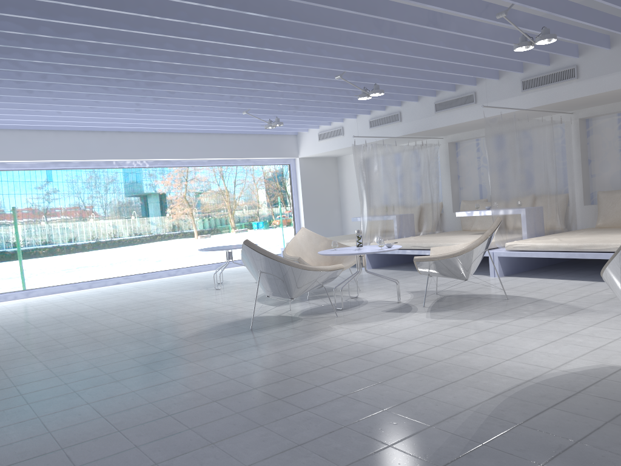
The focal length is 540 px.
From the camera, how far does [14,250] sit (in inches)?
365

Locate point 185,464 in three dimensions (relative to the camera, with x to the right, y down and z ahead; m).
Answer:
(-0.50, 0.92, 2.14)

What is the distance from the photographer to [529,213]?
21.9 ft

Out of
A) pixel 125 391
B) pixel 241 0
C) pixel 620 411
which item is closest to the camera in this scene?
pixel 620 411

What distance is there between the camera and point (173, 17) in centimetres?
400

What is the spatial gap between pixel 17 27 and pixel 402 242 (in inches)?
202

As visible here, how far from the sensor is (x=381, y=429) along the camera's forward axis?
2.31 meters

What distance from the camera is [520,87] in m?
6.85

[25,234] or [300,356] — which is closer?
[300,356]

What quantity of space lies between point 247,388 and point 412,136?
21.4 feet

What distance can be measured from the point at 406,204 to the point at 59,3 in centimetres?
591

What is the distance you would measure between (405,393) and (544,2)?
358 cm

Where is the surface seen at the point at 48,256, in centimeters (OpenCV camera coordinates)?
(-468, 43, 961)

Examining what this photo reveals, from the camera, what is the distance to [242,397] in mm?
2861

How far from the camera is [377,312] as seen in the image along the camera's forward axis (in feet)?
15.7

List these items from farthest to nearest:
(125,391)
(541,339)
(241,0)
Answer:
(241,0) → (541,339) → (125,391)

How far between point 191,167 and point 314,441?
9635mm

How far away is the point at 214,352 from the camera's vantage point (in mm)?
3847

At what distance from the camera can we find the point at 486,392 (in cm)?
264

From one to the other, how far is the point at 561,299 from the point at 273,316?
2.56 metres

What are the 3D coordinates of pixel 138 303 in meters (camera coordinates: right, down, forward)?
(-2.07, 0.85, 6.48)

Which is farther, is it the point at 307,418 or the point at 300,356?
the point at 300,356

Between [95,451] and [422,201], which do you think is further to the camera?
[422,201]
